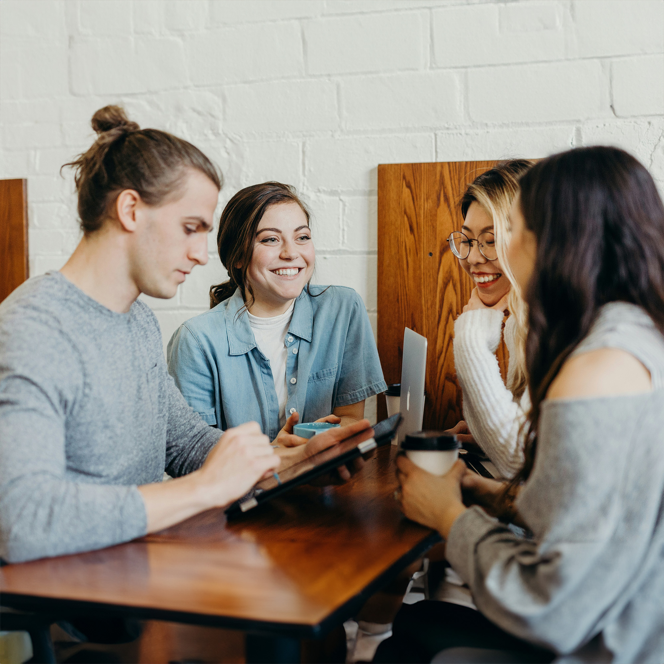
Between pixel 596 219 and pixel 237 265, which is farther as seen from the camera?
pixel 237 265

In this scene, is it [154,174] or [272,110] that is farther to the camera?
[272,110]

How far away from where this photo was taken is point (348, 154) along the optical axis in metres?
2.09

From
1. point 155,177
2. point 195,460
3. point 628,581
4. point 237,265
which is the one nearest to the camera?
point 628,581

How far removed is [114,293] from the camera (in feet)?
3.52

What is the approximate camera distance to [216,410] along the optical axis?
1.81 meters

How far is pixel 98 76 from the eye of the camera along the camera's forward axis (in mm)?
2291

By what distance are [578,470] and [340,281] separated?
1.49 metres

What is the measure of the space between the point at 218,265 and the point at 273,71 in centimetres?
65

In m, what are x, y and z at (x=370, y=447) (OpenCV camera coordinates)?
(0.05, 0.16, 0.92)

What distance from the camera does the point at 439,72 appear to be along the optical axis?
6.57 ft

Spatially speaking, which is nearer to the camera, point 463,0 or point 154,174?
point 154,174

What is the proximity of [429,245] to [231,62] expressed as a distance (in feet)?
2.93

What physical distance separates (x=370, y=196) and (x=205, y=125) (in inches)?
24.1

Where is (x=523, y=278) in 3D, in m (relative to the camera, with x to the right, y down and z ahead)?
(0.28, -0.08, 0.96)

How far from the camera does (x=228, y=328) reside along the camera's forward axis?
5.91ft

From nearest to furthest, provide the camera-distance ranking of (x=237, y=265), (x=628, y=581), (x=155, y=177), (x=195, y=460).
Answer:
1. (x=628, y=581)
2. (x=155, y=177)
3. (x=195, y=460)
4. (x=237, y=265)

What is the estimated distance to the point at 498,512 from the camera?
3.43 feet

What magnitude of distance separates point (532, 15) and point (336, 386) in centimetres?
123

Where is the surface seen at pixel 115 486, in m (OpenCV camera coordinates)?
(-0.30, 0.21, 0.91)

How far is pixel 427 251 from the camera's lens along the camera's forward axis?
2.05 meters

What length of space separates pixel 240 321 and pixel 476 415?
0.75 m

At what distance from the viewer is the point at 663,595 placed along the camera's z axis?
2.33 feet
